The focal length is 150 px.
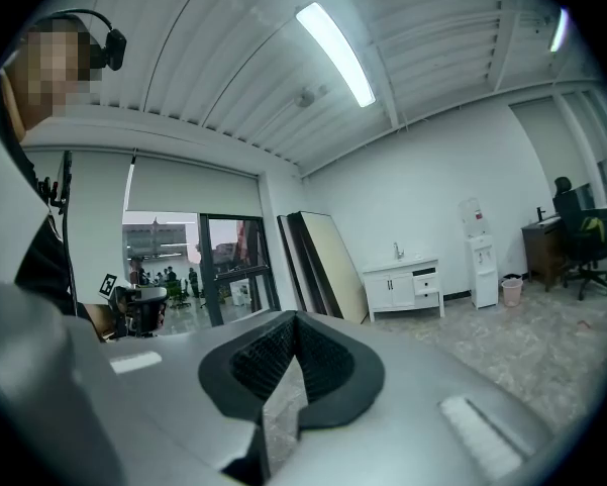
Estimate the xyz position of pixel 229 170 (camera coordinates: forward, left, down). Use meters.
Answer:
(1.997, 1.098, -1.087)

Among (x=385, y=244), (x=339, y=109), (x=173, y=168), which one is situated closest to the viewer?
(x=173, y=168)

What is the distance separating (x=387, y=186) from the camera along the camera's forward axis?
223.9 cm

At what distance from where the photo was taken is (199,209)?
63.24 inches

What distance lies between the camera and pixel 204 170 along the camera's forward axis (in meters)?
1.709

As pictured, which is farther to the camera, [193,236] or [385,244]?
[385,244]

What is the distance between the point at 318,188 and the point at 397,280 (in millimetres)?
2228

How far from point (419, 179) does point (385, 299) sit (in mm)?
1869

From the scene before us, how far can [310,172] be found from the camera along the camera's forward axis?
291.2cm

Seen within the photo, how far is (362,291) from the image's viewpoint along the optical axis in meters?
2.481

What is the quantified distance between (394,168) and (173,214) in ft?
10.623

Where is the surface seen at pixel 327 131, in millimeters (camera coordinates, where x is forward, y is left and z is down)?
(2117, -406, -1794)

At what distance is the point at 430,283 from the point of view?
1.416m

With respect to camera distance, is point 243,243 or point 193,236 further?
point 243,243

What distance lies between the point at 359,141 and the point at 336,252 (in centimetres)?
193.0

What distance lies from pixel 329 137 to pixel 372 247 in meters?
2.007

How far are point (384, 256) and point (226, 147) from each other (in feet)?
9.536

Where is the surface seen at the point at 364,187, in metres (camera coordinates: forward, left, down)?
(2.482, -1.067, -0.967)

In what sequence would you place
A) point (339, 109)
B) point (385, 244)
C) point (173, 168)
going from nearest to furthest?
point (173, 168)
point (339, 109)
point (385, 244)

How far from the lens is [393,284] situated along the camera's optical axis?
185.8 cm

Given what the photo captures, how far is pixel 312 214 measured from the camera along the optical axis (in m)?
2.397

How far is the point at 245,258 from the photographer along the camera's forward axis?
2124 mm

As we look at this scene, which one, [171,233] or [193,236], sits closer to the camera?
[171,233]
